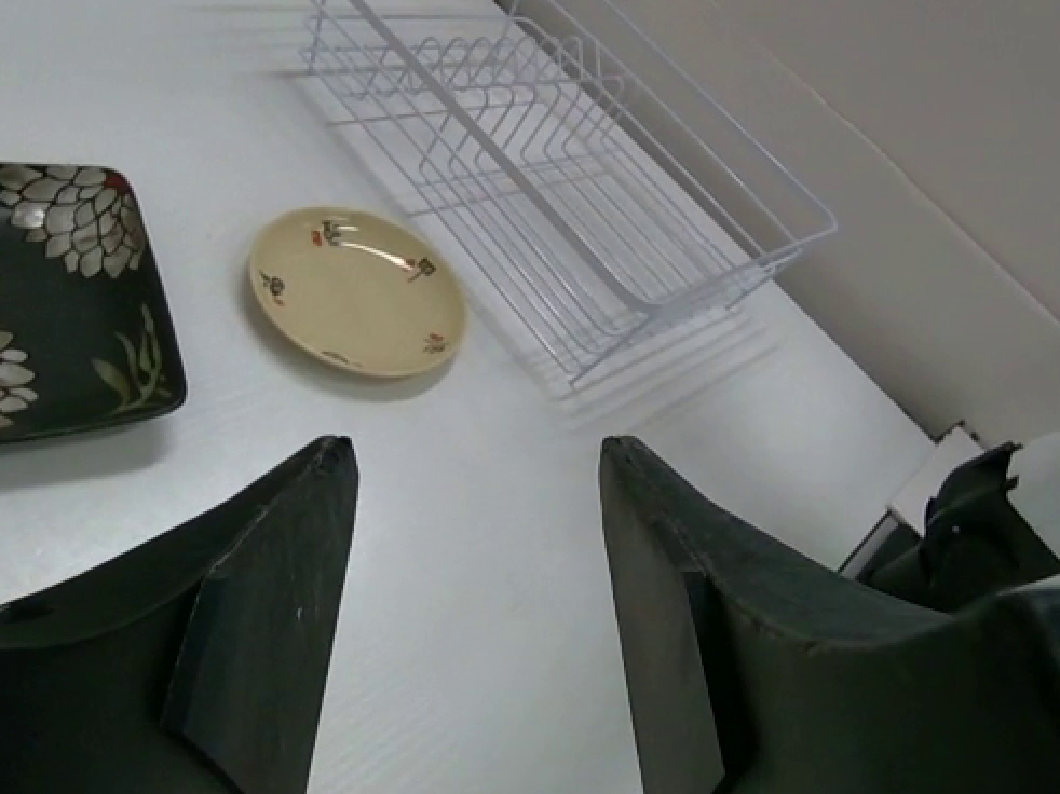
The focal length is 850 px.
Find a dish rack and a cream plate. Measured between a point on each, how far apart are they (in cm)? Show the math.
Dish rack: pixel (583, 178), depth ≈ 81.9 cm
Cream plate: pixel (355, 290), depth ≈ 57.7 cm
Gap across the image ≈ 21.9 cm
Depth gap = 81.9 - 57.7 = 24.2 cm
Straight-line distance = √(gap across the image² + depth gap²) = √(21.9² + 24.2²) = 32.6 cm
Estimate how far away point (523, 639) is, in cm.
46.7
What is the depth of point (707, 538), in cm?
9.4
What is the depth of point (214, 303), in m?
0.521
